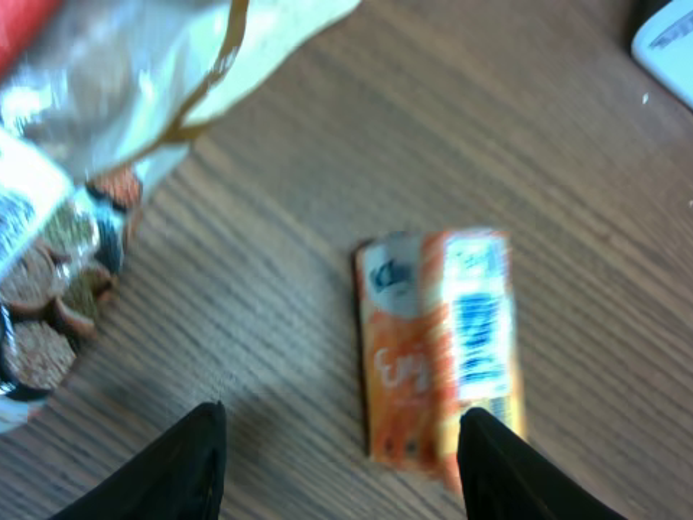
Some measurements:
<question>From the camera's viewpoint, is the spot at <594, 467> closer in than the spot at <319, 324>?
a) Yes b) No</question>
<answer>b) No</answer>
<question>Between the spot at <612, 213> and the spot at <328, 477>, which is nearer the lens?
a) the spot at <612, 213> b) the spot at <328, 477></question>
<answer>b) the spot at <328, 477></answer>
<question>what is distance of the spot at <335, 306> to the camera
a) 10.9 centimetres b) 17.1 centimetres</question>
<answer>b) 17.1 centimetres</answer>
